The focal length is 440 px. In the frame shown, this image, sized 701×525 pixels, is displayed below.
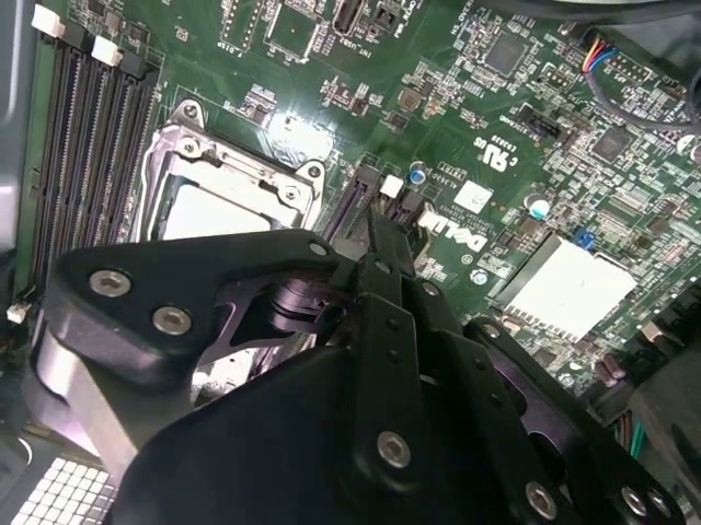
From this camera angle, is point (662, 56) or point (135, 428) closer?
point (135, 428)

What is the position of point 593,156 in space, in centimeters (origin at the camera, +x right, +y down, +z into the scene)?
(10.1, -4.2, 17.9)

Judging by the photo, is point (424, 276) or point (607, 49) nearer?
point (607, 49)

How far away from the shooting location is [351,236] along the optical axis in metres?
0.20

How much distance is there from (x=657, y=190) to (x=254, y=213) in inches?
6.89

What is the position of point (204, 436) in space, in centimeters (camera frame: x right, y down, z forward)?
(-2.0, 2.5, 6.0)

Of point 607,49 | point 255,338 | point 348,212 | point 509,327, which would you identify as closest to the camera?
point 255,338

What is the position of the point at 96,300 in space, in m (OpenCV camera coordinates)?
(-0.040, 0.007, 0.069)

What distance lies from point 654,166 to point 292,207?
15.4 cm

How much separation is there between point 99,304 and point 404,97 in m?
0.14

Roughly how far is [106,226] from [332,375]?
0.566ft

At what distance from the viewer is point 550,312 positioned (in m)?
0.21

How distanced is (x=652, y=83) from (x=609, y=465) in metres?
0.15

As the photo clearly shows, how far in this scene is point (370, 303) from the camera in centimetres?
10.1

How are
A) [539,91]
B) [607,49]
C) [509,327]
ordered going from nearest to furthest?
[607,49] < [539,91] < [509,327]

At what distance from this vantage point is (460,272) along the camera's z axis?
21.1 centimetres

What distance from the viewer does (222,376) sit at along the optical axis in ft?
0.84

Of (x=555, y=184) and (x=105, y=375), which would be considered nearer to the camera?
(x=105, y=375)

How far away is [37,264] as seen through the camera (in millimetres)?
220

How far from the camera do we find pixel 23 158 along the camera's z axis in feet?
0.63

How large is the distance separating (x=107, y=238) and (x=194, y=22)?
0.365 feet

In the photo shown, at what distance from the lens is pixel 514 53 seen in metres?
0.16

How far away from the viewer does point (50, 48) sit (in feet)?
0.54
